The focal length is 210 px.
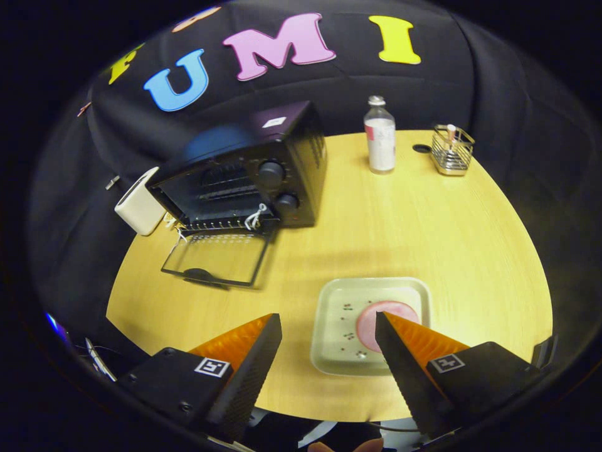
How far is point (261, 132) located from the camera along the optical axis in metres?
0.261

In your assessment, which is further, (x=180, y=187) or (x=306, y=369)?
(x=180, y=187)

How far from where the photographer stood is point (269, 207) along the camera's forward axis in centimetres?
33.8

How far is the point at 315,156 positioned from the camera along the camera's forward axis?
35.8 cm

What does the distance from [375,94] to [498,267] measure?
694mm

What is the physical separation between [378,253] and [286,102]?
2.154 ft

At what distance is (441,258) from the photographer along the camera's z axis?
0.251 m

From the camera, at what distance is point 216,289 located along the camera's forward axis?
344 millimetres

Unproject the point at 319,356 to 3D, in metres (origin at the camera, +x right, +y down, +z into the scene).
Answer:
(0.018, 0.186, 0.207)

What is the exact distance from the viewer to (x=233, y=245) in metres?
0.401

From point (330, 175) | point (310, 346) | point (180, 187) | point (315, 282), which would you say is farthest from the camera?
point (330, 175)

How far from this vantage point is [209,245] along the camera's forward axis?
427mm

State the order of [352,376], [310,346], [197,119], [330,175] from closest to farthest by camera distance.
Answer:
[352,376]
[310,346]
[330,175]
[197,119]

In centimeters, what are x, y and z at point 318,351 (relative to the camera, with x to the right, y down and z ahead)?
(1.6, 17.9, 21.1)

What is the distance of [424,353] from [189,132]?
0.992 meters

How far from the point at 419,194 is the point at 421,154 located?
0.618ft

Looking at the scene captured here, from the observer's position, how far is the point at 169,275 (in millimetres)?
413

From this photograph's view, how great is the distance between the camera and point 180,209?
0.385 m

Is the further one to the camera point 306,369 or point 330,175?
point 330,175

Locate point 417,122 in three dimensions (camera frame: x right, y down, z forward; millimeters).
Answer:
(426, -465, 593)

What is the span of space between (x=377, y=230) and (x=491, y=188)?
1.000 feet

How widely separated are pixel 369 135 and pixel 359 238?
0.239m

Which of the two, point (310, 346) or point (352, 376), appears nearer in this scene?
point (352, 376)
